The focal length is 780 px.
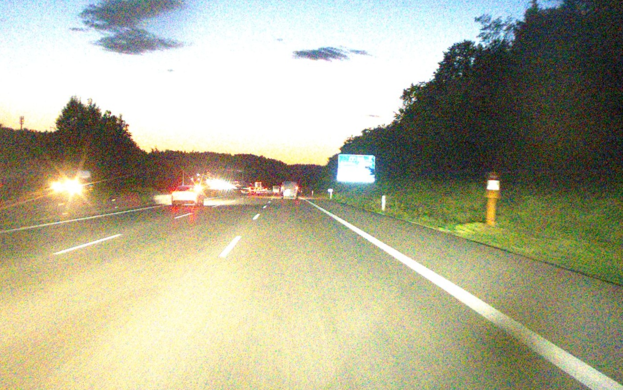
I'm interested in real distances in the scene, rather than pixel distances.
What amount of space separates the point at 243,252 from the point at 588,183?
16.3 meters

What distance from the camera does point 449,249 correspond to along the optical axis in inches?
746

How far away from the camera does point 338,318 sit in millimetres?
8904

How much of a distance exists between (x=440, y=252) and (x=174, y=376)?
1255 cm

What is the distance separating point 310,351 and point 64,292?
16.2ft

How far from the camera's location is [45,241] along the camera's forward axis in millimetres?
20058

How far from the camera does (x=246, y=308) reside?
31.0 feet

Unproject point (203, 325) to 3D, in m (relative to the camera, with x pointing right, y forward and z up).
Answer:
(-1.15, 8.37, -1.33)

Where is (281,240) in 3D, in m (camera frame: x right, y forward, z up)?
(-0.83, 21.33, -1.17)

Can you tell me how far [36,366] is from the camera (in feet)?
21.1

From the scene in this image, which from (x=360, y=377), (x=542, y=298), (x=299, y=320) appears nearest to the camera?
(x=360, y=377)

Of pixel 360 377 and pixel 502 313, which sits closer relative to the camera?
pixel 360 377

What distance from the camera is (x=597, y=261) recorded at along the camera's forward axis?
1593cm

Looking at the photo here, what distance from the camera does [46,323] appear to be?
27.4ft

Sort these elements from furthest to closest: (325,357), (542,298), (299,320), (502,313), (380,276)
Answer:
(380,276), (542,298), (502,313), (299,320), (325,357)

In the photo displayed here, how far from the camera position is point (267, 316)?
8999mm

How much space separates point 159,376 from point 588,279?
899 cm

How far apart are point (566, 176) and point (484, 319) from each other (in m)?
25.7

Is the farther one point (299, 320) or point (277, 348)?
point (299, 320)

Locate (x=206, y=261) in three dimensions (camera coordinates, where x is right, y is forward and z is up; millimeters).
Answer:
(-2051, 15349, -1242)

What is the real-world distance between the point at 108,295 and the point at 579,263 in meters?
9.84

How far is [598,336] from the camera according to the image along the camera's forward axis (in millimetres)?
8103

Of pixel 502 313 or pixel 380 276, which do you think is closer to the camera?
pixel 502 313
